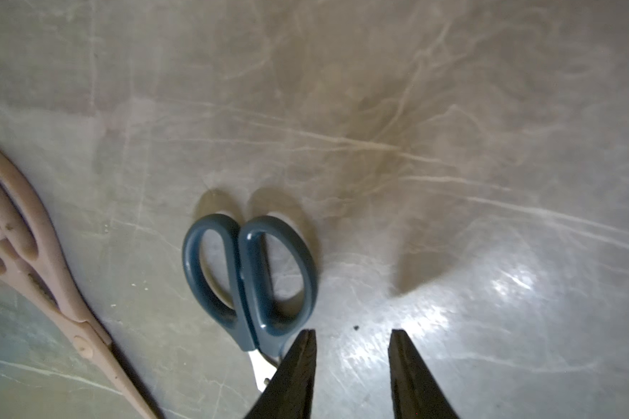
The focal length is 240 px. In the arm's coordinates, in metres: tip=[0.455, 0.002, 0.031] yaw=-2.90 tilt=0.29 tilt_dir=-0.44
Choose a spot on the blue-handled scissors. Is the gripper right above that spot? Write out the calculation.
Blue-handled scissors: pixel (258, 327)
Where the gripper would land: (362, 297)
Gap right in the picture ≈ -0.053 m
Gap up in the picture ≈ -0.019 m
Picture right, in the arm's axes = (cos(yaw), sin(yaw)) = (cos(-2.90), sin(-2.90)) = (-0.971, -0.239)
Picture up, in the arm's axes = (-sin(yaw), cos(yaw)) = (0.239, -0.971)
Move = gap right × picture right + gap up × picture up = -0.053 × (-0.971, -0.239) + (-0.019) × (0.239, -0.971) = (0.047, 0.031) m
Target = tip + move = (0.455, 0.002) + (0.047, 0.031) = (0.502, 0.033) m
Distance to move = √(0.047² + 0.031²) = 0.056 m
Lined up (within 0.02 m)? 0.056 ≥ 0.02, so no
